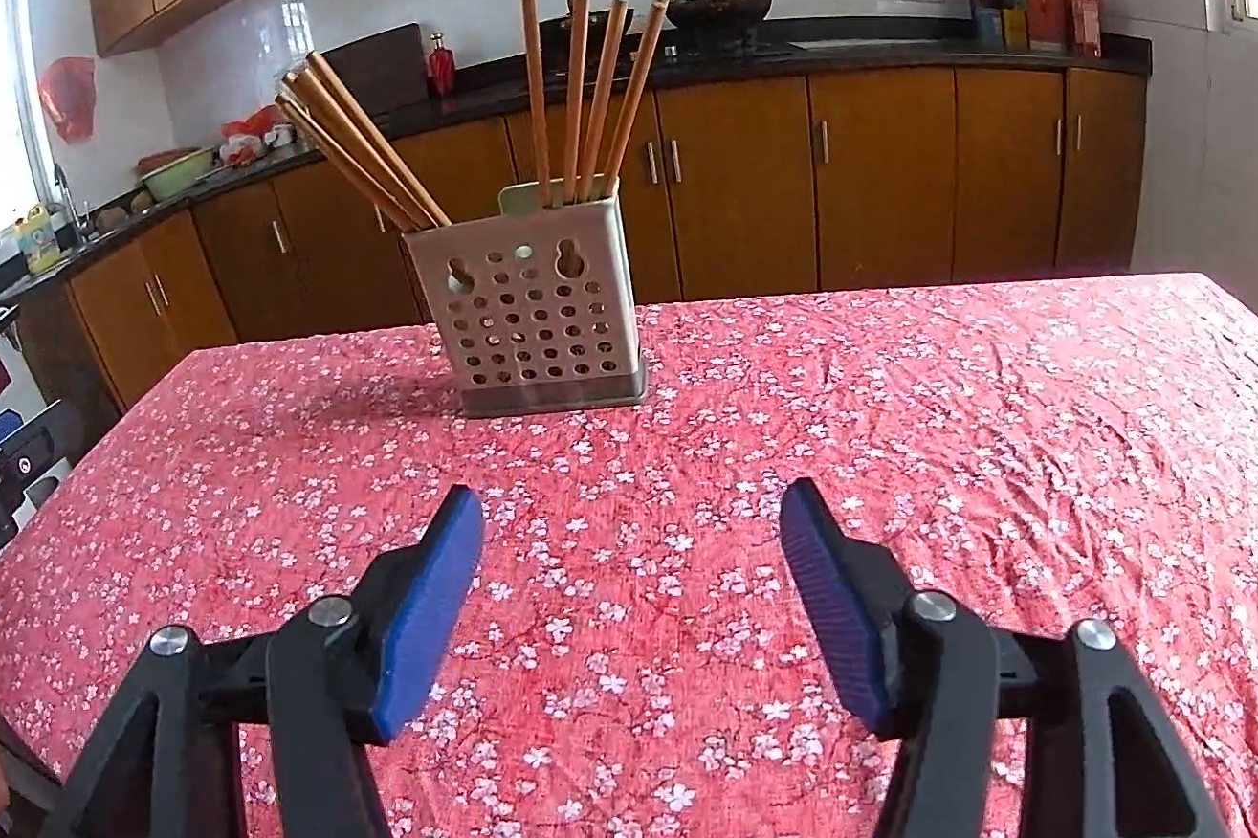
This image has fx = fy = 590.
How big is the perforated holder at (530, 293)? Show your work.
Actual span ≈ 15.5 cm
Edges: (507, 187), (540, 410)
Apparent span = √((540 − 507)² + (410 − 187)²) = 225 px
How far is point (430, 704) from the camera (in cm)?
21.5
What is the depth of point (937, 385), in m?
0.363
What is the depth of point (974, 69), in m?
1.240
